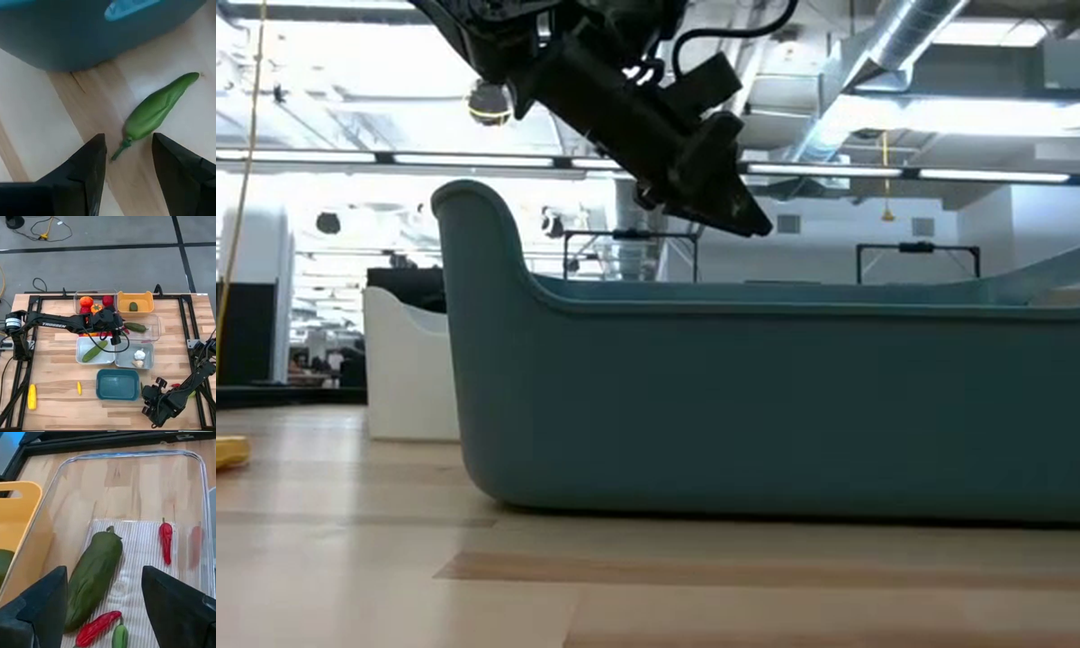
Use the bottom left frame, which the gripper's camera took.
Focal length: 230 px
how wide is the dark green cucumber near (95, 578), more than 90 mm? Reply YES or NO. NO.
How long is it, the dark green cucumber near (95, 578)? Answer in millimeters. I'd guess 124 mm.
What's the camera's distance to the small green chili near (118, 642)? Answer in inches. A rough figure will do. Depth: 9 in.
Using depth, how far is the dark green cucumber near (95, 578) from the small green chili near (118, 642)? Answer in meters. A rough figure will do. 0.07 m
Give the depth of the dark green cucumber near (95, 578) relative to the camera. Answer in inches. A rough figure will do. The camera is 10 in from the dark green cucumber near (95, 578).
